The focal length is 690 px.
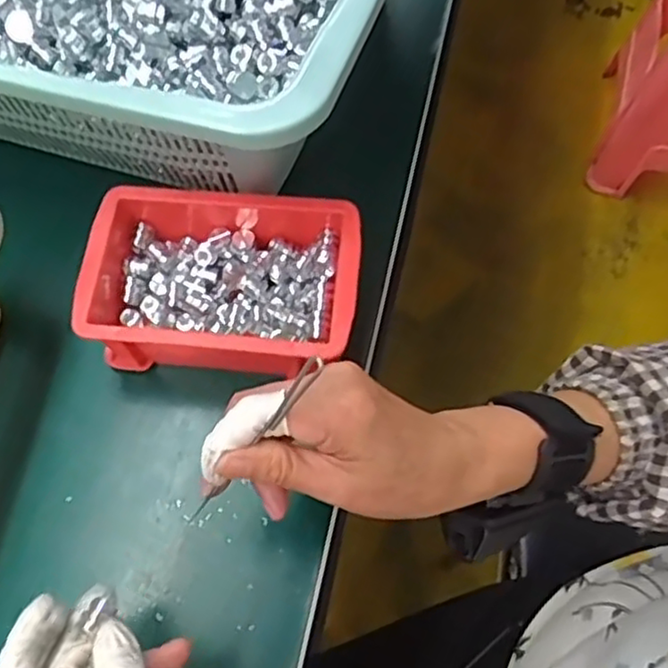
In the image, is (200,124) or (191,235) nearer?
(200,124)

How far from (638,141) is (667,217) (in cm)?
16.1

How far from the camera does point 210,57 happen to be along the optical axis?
0.381 m

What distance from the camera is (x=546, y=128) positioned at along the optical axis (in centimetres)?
164.8

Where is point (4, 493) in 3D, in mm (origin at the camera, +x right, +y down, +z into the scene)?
(-198, 96, 393)

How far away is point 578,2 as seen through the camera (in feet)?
5.728

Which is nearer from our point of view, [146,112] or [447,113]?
[146,112]

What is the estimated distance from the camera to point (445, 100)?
156.9 centimetres

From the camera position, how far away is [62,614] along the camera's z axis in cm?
27.3

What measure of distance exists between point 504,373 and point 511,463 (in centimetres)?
95.6

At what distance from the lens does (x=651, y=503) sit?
1.180ft

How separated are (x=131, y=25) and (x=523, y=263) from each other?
1100 mm

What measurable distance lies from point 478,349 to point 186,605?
3.208ft

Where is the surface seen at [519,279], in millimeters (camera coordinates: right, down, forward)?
(353, -99, 1365)

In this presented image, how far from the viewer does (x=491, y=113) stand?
1.600m

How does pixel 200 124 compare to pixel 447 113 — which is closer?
pixel 200 124

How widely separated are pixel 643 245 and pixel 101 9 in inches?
49.23

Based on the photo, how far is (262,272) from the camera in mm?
406

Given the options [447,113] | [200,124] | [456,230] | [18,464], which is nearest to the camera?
[200,124]

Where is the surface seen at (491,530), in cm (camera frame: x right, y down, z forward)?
(7.9, 10.1, 35.1)

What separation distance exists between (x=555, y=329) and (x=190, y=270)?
1064 millimetres

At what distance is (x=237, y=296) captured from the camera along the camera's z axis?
16.02 inches

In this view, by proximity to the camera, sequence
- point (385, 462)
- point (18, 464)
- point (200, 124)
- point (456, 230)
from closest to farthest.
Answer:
point (385, 462) → point (200, 124) → point (18, 464) → point (456, 230)
